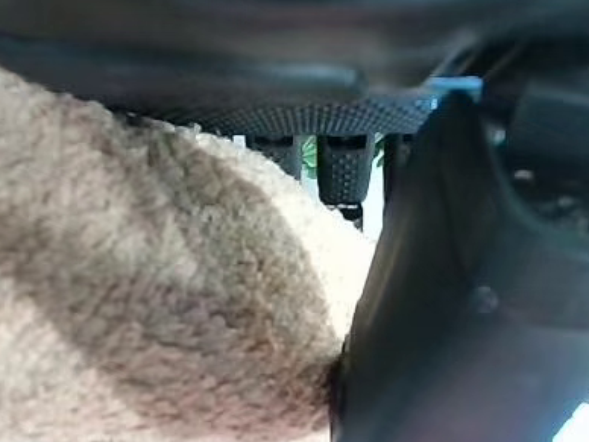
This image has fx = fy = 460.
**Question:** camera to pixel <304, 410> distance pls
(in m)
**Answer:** I'd say 0.09 meters.

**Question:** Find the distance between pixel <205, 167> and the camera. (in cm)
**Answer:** It's about 9 centimeters away.

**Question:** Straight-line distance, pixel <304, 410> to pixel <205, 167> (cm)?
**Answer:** It comes to 5 centimeters.

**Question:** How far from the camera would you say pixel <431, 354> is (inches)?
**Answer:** 3 inches from the camera.

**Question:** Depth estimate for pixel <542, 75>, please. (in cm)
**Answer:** The camera is 6 centimeters from pixel <542, 75>.

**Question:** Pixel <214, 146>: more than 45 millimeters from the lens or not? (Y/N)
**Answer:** Y

